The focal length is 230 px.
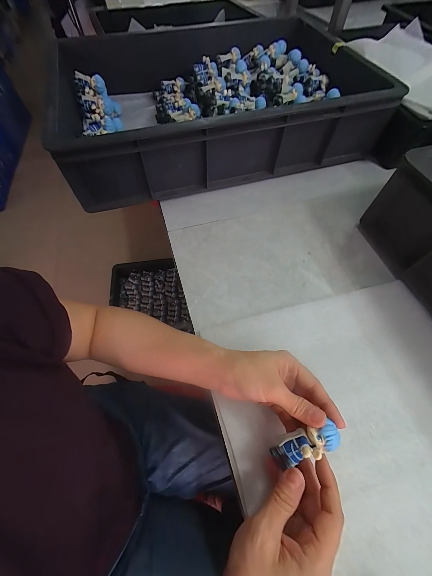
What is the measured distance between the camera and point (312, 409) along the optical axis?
0.213 meters

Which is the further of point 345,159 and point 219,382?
point 345,159

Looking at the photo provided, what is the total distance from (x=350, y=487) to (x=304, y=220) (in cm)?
37.7

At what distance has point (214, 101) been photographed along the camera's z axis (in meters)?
0.451

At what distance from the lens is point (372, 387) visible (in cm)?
28.0

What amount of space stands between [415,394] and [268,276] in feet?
0.747

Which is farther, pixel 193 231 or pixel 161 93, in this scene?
pixel 161 93

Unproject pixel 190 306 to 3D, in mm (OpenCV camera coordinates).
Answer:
(-36, 27, 329)

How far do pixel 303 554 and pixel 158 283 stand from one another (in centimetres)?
107.9

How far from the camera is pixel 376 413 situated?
0.873ft

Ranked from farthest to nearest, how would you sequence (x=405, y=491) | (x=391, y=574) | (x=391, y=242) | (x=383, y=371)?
(x=391, y=242), (x=383, y=371), (x=405, y=491), (x=391, y=574)

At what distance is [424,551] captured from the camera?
0.689ft

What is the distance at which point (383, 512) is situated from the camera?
224mm

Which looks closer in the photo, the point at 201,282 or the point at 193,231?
the point at 201,282

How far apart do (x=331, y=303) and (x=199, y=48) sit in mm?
770

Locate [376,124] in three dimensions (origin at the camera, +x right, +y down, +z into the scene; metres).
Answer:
(0.306, -0.311, 0.459)

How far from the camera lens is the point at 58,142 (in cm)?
31.5

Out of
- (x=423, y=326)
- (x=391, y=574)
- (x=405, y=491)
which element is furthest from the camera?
(x=423, y=326)

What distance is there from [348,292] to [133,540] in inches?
18.96

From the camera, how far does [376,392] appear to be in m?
0.277

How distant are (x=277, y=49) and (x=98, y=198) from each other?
1.894ft

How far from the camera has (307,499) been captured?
202 mm

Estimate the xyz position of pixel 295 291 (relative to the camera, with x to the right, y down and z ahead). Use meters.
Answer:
(0.118, 0.005, 0.349)
